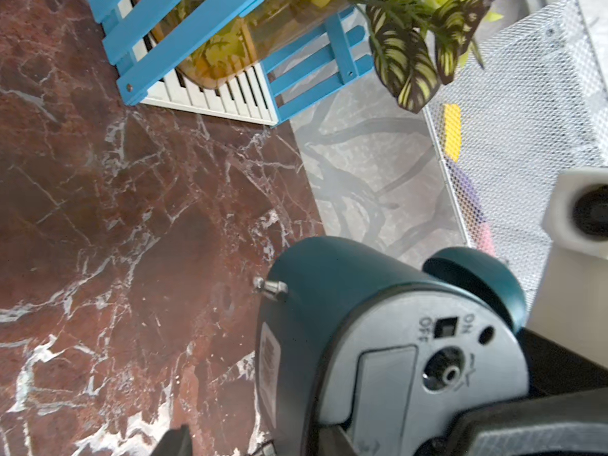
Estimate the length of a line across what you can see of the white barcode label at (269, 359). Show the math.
True size ≈ 2.8 cm
Edge pixels: (268, 413), (270, 329)
Size in the image = √((270 − 268)² + (413 − 329)²) = 84 px
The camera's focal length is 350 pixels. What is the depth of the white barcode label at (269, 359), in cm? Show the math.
Depth = focal length × true size ÷ size in the image = 350 × 2.8 ÷ 84 = 11.7 cm
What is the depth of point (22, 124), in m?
0.229
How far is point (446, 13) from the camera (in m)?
0.271
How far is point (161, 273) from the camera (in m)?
0.293
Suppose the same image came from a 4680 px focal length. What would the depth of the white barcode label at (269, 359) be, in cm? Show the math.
Depth = focal length × true size ÷ size in the image = 4680 × 2.8 ÷ 84 = 156.0 cm
